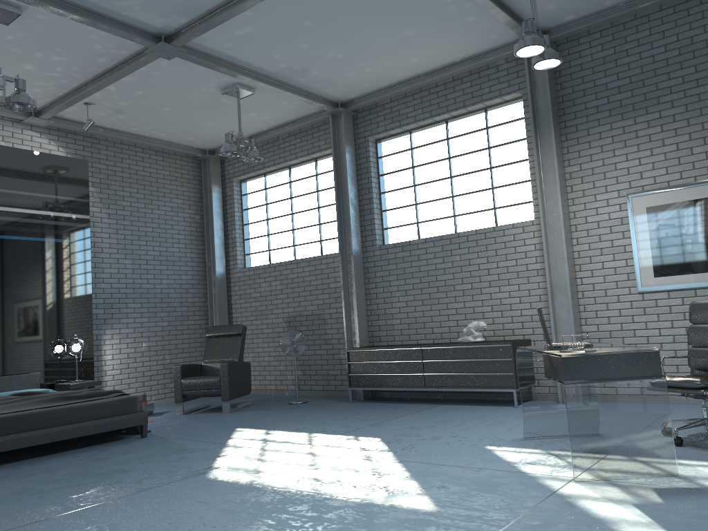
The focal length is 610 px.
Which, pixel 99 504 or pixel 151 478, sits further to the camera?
pixel 151 478

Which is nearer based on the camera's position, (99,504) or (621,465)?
(621,465)

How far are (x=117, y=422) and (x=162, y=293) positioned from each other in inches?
145

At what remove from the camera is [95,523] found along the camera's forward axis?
3333mm

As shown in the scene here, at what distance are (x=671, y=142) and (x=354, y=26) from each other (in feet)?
11.0

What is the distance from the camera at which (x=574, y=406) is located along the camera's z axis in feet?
11.6

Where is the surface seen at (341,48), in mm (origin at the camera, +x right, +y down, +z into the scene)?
(-141, -2383, 6742)

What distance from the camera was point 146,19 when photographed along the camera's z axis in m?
5.83

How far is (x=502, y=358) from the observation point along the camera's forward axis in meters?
6.52

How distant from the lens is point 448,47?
6.90 metres

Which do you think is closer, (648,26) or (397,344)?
(648,26)

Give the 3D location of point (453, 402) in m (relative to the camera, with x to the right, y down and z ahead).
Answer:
(1.17, 1.59, 7.15)

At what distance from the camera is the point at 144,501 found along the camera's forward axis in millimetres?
3717

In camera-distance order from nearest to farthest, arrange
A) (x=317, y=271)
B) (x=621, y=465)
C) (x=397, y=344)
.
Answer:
1. (x=621, y=465)
2. (x=397, y=344)
3. (x=317, y=271)

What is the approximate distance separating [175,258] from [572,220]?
235 inches

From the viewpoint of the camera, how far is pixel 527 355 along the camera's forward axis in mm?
4849

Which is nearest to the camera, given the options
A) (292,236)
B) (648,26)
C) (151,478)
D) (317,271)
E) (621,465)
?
(621,465)

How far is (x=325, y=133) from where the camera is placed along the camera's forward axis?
8.86 meters

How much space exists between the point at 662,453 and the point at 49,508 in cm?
362

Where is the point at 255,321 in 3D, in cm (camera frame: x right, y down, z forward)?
(-155, 89, 965)

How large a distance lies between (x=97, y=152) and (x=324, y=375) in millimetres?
4558

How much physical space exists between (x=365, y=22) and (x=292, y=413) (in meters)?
4.38

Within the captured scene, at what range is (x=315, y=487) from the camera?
377 centimetres
